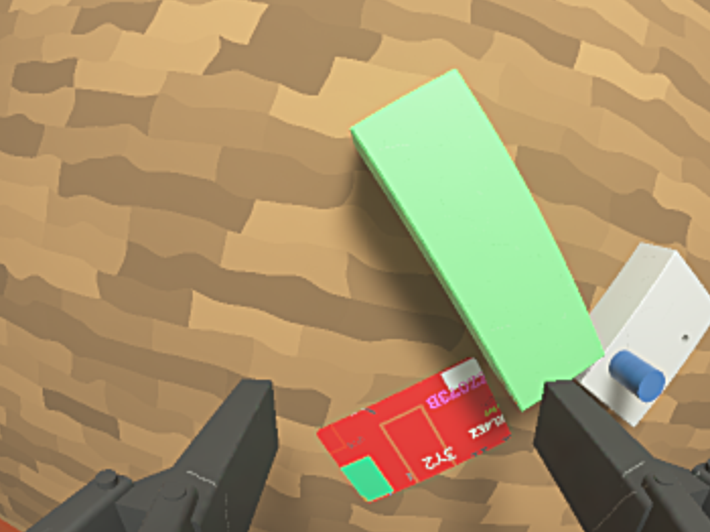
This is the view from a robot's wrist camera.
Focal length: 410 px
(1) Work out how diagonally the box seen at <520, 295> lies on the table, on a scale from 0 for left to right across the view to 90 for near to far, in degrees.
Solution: 57 degrees
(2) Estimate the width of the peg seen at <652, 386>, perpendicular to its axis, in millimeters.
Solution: 14 millimetres
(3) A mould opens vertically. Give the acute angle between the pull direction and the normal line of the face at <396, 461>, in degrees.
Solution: 0 degrees
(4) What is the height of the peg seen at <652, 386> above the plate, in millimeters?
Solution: 24 millimetres
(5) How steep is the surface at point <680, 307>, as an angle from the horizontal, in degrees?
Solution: 0 degrees
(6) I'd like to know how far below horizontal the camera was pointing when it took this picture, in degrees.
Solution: 81 degrees
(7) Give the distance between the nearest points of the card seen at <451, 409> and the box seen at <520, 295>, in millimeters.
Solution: 4 millimetres
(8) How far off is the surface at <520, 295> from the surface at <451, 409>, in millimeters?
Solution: 80 millimetres
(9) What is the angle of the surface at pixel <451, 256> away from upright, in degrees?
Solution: 90 degrees
